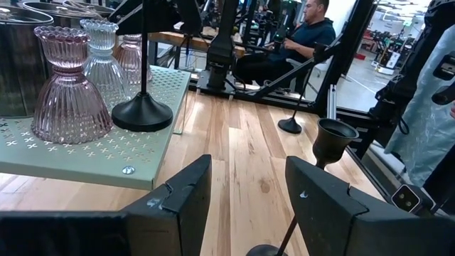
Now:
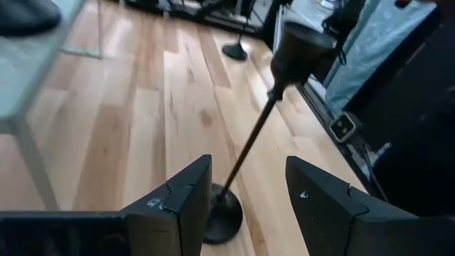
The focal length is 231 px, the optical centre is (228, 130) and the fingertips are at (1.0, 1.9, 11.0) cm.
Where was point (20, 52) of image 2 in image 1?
[153, 140]
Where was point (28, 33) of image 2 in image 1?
[157, 127]
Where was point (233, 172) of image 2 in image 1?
[287, 235]
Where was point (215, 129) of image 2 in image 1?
[272, 196]
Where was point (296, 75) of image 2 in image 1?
[332, 157]
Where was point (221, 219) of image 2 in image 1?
out of view
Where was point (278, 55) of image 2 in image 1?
[317, 142]
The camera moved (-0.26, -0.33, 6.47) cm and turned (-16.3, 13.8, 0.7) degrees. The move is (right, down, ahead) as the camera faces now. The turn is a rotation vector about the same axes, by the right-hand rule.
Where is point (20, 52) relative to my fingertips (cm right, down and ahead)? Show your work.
Same point in image 1: (153, 140)
Lens distortion: small
Corrected for the turn = (153, 140) rotated by (16.3, -13.8, -0.7) degrees = (81, 71)
Parallax in x = 81 − 20 = 61 px
Pixels from centre = 81 − 228 = -147 px
Depth = (focal length × move right − pixels from centre × move ahead) / parallax = (231 × (-0.26) − (-147) × 6.47) / 61 = (-60.06 − (-951.09)) / 61 = 891.03 / 61 = 14.6 cm
Right of the camera ≈ -13.3 cm
Down from the camera ≈ -5.0 cm
Offset = (right, down, depth) − fingertips = (-13.3, -5.0, 14.6) − (1.0, 1.9, 11.0) = (-14.3, -6.9, 3.6) cm
Would the fingertips close on that exact spot? no
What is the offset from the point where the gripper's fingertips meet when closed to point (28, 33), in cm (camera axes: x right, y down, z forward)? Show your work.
Same point in image 1: (157, 127)
Lens distortion: small
Corrected for the turn = (157, 127) rotated by (16.3, -13.8, -0.7) degrees = (84, 56)
Parallax in x = 84 − 28 = 56 px
Pixels from centre = 84 − 228 = -144 px
Depth = (focal length × move right − pixels from centre × move ahead) / parallax = (231 × (-0.26) − (-144) × 6.47) / 56 = (-60.06 − (-931.68)) / 56 = 871.62 / 56 = 15.6 cm
Right of the camera ≈ -13.7 cm
Down from the camera ≈ -6.7 cm
Offset = (right, down, depth) − fingertips = (-13.7, -6.7, 15.6) − (1.0, 1.9, 11.0) = (-14.7, -8.6, 4.6) cm
Would the fingertips close on that exact spot? no
